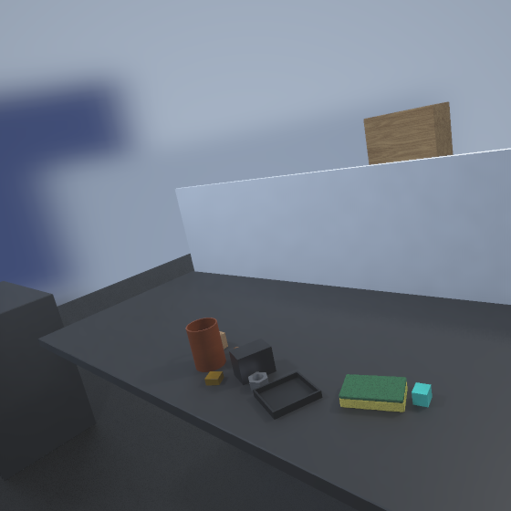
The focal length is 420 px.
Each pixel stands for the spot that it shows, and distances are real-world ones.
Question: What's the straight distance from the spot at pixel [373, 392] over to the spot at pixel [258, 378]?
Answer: 9.8 inches

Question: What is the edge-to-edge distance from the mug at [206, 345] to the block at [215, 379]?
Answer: 1.1 inches

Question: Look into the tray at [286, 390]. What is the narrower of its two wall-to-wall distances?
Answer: 3.3 inches

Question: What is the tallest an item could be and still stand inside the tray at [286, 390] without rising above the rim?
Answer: 0.5 inches

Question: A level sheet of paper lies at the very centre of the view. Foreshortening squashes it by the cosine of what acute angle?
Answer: 75°

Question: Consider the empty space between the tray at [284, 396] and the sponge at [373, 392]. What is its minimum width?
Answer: 1.6 inches

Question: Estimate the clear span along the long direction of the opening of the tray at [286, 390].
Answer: 3.8 inches

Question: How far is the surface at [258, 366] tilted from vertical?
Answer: 0°

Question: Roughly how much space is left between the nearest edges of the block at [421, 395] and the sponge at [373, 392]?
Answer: 0.5 inches

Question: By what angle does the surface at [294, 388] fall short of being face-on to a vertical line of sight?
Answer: 0°

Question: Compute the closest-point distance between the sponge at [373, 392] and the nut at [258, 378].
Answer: 6.2 inches

